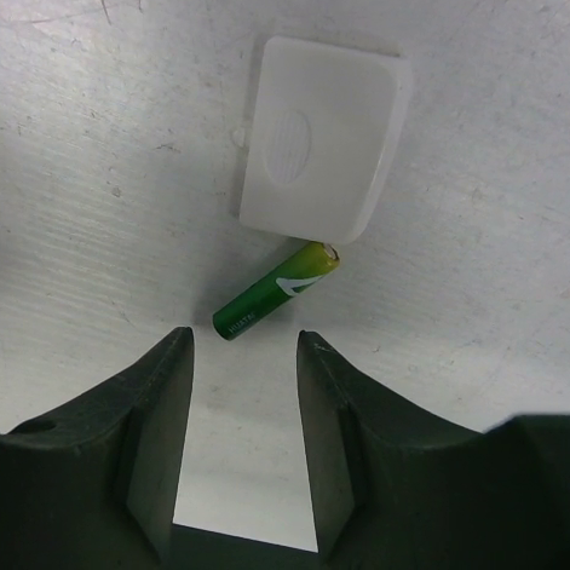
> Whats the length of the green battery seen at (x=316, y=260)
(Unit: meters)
roughly 0.044 meters
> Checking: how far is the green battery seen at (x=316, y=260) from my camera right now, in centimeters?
roughly 13.3 centimeters
